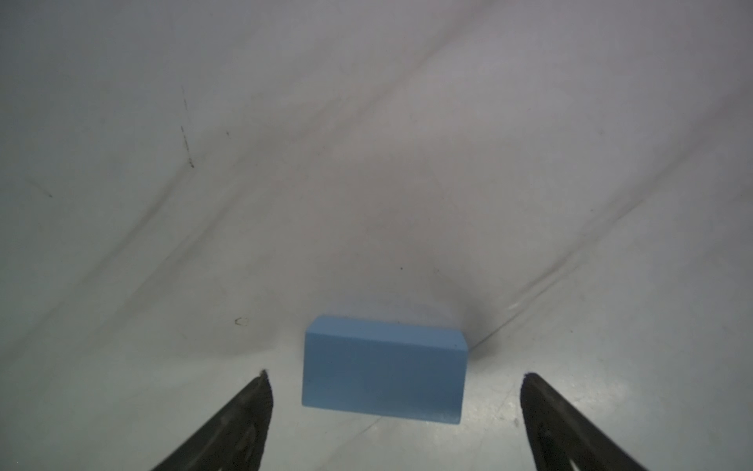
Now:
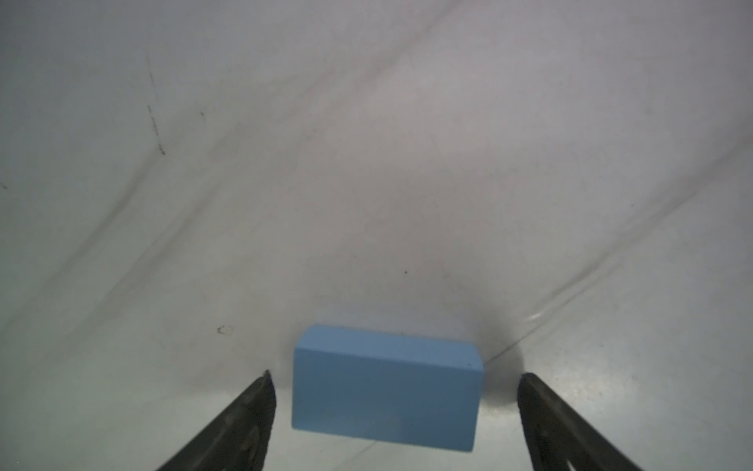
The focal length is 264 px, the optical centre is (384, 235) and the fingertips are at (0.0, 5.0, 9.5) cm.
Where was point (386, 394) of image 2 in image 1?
[384, 372]
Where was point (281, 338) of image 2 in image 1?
[292, 328]
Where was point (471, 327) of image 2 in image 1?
[458, 316]
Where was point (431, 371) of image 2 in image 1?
[423, 351]
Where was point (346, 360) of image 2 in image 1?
[350, 343]
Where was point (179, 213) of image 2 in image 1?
[204, 218]
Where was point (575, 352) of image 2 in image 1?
[548, 337]
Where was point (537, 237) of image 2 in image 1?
[512, 238]
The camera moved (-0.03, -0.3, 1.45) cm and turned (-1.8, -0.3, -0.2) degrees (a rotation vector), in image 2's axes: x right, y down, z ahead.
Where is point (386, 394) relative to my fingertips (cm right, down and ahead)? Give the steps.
Match in image 1: (384, 372)
Lens distortion: small
Without the rotation = (384, 372) rotated by (1.8, 0.3, 0.2) degrees = (385, 362)
Disparity in y = 362 − 394 = -32 px
Pixels from centre = 362 − 235 = 127 px
Depth = (focal length × move down − pixels from centre × move ahead) / disparity = (264 × (-0.3) − 127 × 1.45) / (-32) = (-79.2 − 184.15) / (-32) = -263.35 / (-32) = 8.2 cm
Right of the camera ≈ 0.1 cm
Down from the camera ≈ 4.6 cm
From the fingertips = (right, down, depth) − fingertips = (0.1, 4.6, 8.2) − (0.0, 5.0, 9.5) = (0.1, -0.4, -1.3) cm
Between the fingers? yes
